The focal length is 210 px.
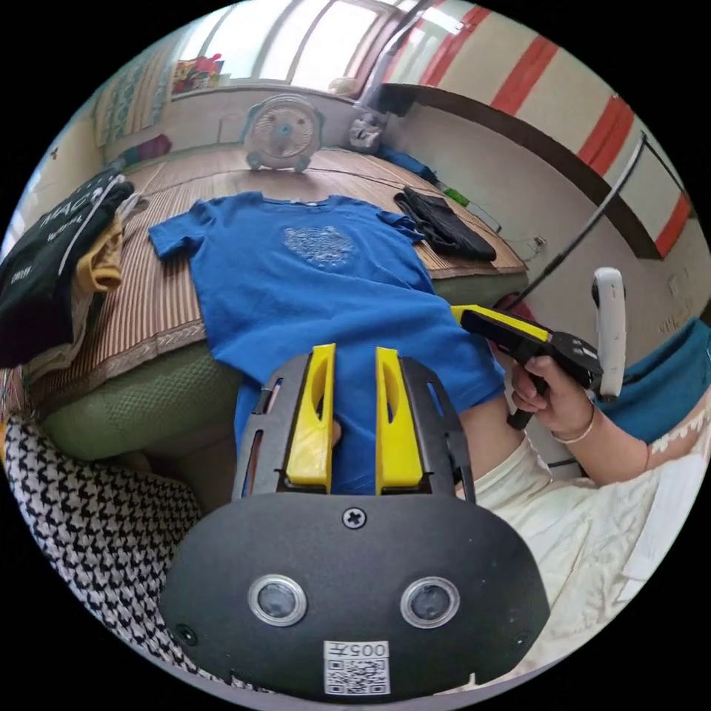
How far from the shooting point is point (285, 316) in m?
0.29

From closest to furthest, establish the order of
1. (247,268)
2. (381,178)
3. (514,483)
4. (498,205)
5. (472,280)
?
(514,483)
(247,268)
(472,280)
(381,178)
(498,205)

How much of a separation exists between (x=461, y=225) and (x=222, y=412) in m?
1.00

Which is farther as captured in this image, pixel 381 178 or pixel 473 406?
pixel 381 178

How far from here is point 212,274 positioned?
28.5 centimetres

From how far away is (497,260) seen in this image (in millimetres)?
771

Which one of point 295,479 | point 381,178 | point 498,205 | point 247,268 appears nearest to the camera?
point 295,479

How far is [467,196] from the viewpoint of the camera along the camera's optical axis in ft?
4.04

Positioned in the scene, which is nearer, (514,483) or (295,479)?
(295,479)

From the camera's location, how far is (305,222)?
17.34 inches

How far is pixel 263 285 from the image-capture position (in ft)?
1.01

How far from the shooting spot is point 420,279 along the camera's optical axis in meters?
0.45

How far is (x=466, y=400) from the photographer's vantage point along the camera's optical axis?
0.26 m

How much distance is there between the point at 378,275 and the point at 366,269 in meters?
0.03

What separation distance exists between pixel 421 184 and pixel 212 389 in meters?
1.66

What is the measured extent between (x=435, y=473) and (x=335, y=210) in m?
0.65

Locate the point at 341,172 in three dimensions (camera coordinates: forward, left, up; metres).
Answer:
(0.742, 0.078, 0.873)

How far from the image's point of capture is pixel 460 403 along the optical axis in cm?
26.0

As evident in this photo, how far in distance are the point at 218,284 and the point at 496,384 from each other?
18.40 inches

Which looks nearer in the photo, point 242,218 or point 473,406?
point 473,406

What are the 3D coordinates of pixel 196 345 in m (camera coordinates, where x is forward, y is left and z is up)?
(0.243, 0.228, 0.020)

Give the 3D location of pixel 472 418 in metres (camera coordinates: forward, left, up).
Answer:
(0.276, -0.172, -0.088)

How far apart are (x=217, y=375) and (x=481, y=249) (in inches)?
34.03
